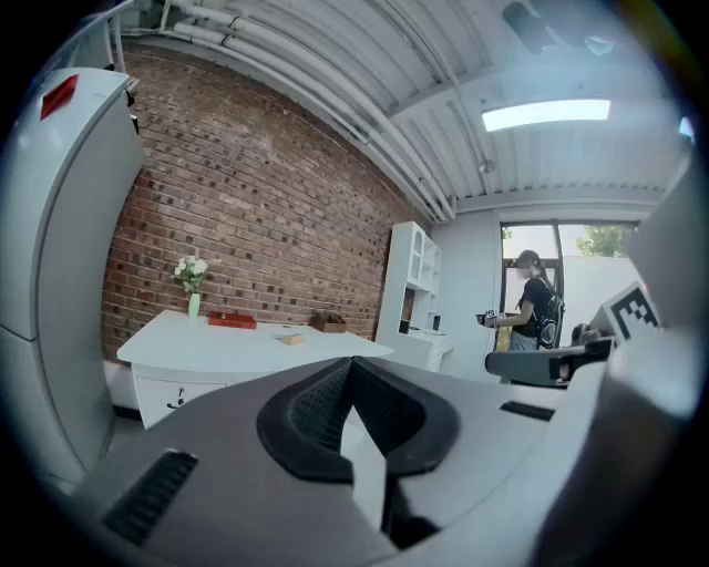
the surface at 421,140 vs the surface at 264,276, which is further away the surface at 421,140
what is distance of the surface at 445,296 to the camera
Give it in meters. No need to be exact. 2.3 metres
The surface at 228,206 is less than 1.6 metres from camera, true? yep
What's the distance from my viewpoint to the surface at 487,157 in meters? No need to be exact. 1.4 metres
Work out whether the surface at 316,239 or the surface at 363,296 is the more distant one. the surface at 363,296
